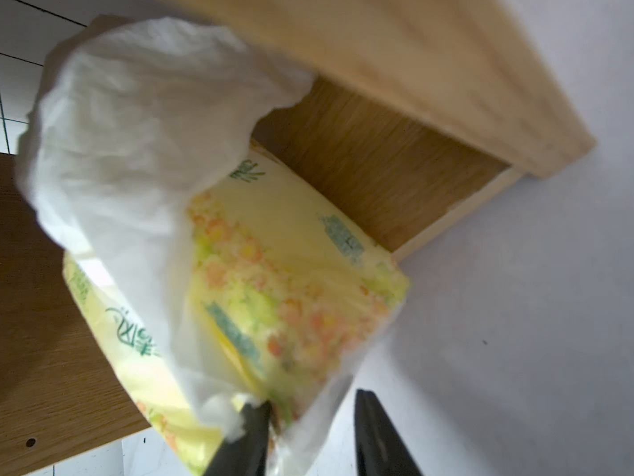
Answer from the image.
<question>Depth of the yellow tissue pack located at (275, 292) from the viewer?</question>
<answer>7.7 centimeters</answer>
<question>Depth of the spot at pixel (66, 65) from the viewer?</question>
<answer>7.2 centimeters</answer>
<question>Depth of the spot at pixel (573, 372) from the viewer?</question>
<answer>6.9 centimeters</answer>
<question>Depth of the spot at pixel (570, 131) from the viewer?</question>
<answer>6.2 centimeters</answer>
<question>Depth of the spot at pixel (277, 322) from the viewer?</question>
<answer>7.6 centimeters</answer>
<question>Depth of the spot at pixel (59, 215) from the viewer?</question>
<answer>7.1 centimeters</answer>
